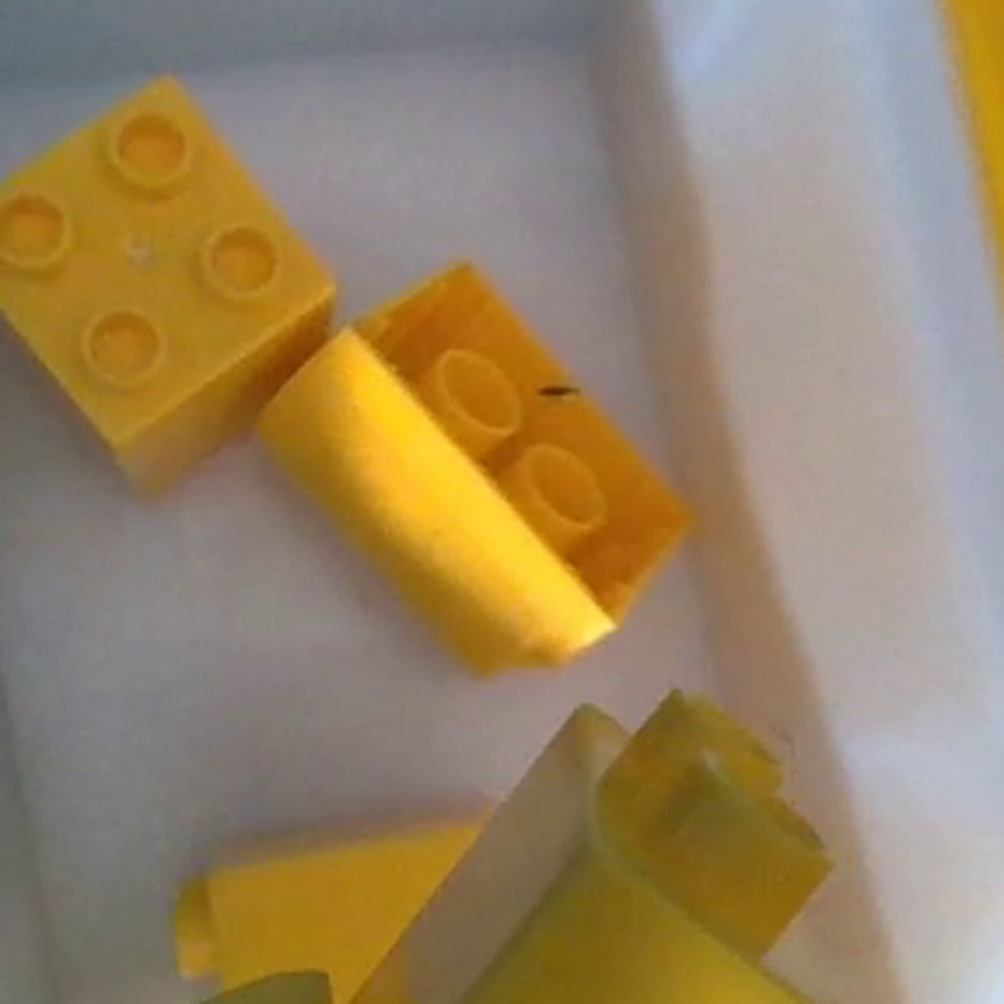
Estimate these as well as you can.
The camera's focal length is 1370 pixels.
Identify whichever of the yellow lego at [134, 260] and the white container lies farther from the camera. The white container
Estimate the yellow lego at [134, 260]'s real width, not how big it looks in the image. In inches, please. 1.2 in
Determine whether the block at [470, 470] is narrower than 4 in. Yep
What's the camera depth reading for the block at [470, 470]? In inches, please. 6.3 in
